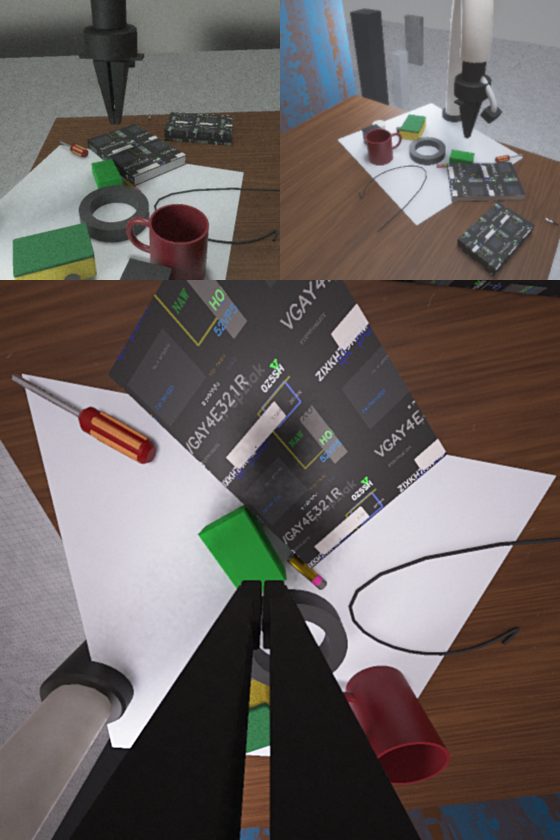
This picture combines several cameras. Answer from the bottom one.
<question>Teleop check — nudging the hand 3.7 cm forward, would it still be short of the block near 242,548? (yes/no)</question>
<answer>Yes.</answer>
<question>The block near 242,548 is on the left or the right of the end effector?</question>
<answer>Left.</answer>
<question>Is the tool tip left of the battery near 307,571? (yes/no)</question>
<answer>Yes.</answer>
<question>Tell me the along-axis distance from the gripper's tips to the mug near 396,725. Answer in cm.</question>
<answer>4 cm.</answer>
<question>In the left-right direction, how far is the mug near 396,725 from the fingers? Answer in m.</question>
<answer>0.12 m right.</answer>
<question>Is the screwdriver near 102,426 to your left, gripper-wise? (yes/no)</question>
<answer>Yes.</answer>
